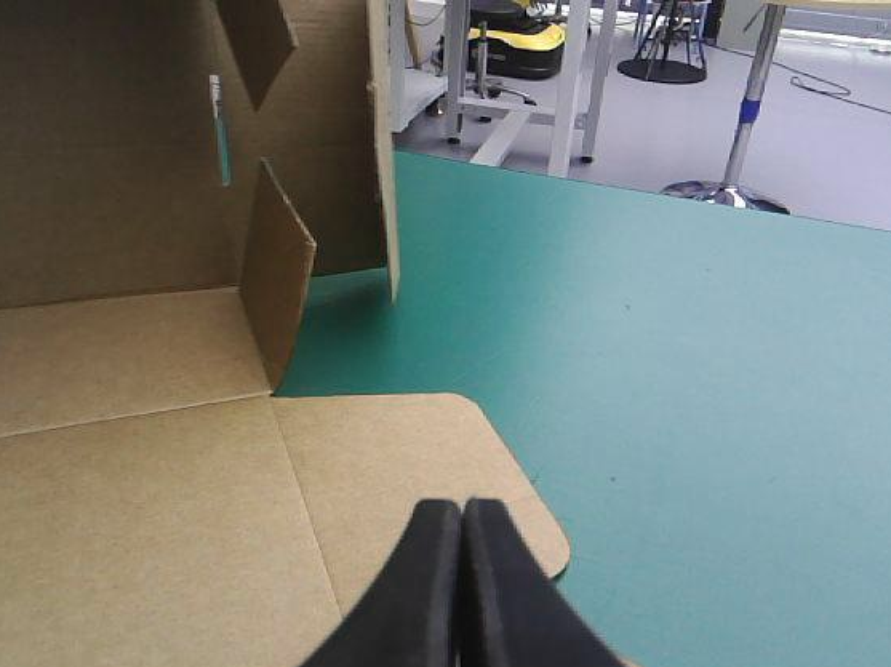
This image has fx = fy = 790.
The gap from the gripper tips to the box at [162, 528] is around 22.4 centimetres.
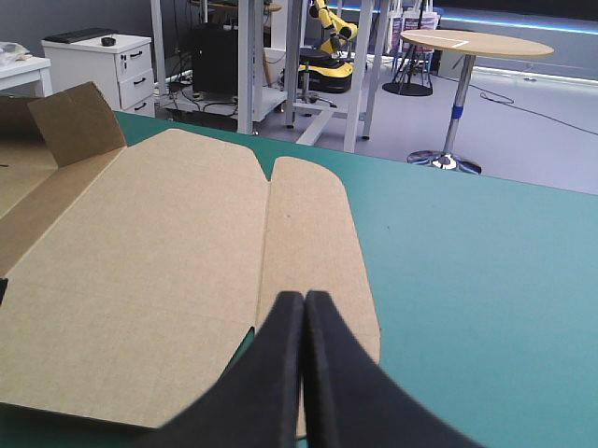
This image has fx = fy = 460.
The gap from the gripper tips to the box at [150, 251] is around 32.7 centimetres.
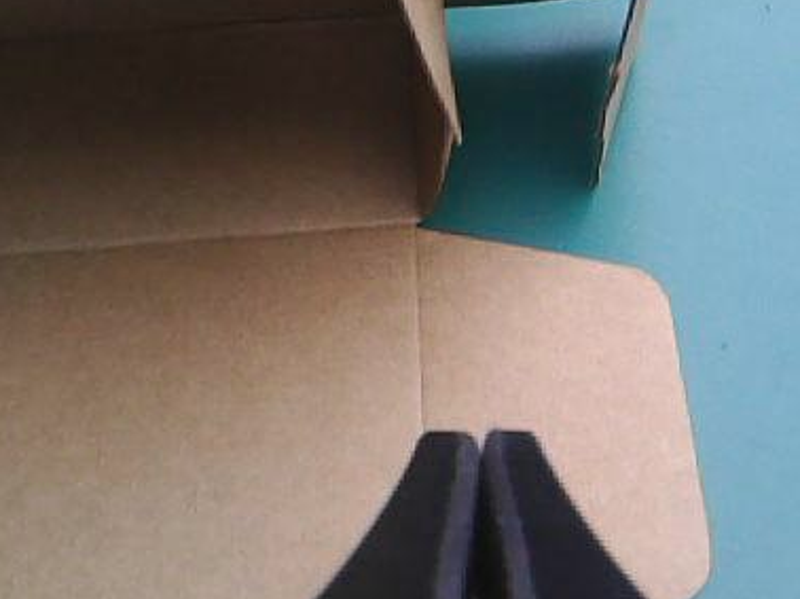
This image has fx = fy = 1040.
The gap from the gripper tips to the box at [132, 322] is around 30.6 centimetres.
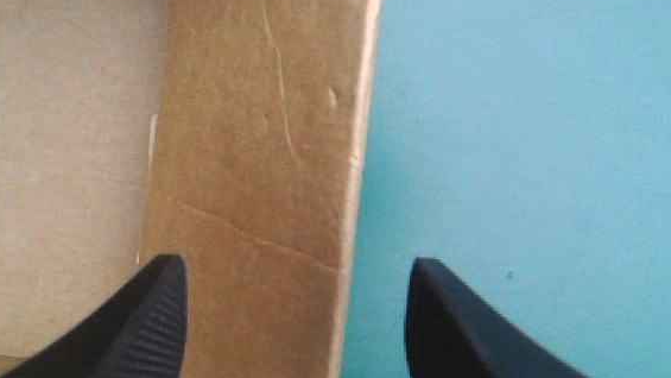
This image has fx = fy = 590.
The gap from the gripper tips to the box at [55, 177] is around 15.6 centimetres.
